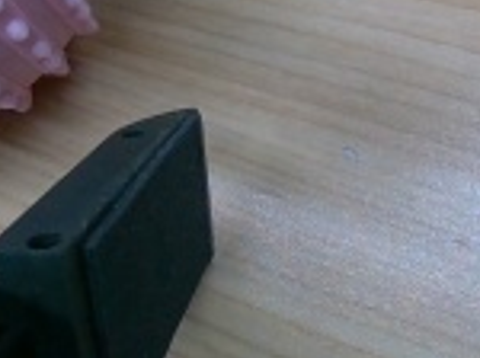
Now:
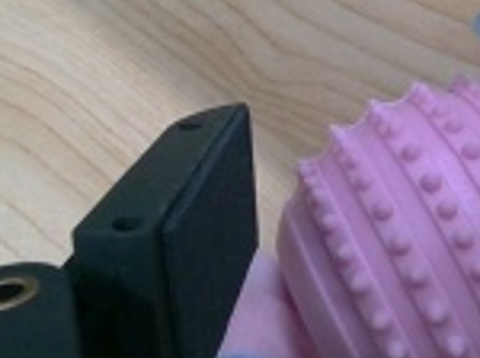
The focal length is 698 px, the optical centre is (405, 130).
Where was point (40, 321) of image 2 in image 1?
on the gripper
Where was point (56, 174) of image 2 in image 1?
out of view
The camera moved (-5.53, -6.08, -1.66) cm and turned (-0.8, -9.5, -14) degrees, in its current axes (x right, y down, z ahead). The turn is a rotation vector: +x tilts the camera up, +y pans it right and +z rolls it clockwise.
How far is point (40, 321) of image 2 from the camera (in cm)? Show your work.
In image 1: it moves with the camera, so can't triangulate
Depth by eye ~ 6.3 cm
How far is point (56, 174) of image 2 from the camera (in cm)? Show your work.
In image 1: out of view, so can't triangulate
Depth by eye ~ 15.9 cm
